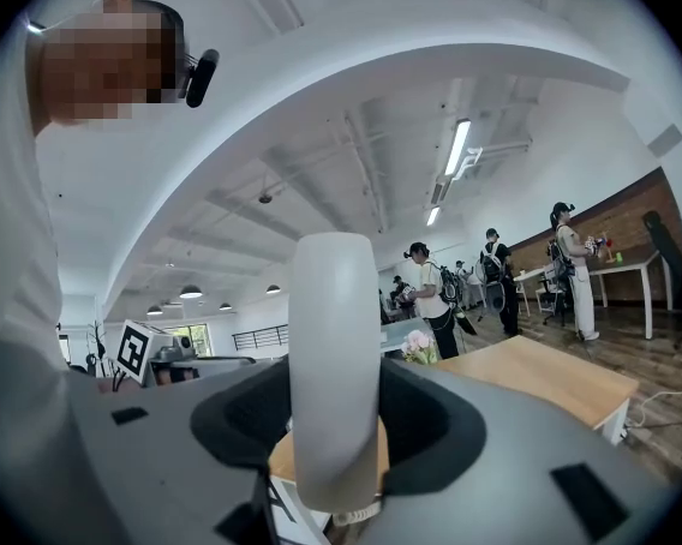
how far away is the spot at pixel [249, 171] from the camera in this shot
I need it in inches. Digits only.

104.1

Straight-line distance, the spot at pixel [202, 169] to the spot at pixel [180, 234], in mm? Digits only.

3830

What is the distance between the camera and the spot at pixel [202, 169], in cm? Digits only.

84.7

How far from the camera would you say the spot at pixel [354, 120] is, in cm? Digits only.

200.6

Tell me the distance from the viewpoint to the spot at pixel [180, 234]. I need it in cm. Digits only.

334.2

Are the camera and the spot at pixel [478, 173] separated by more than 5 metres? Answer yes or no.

No

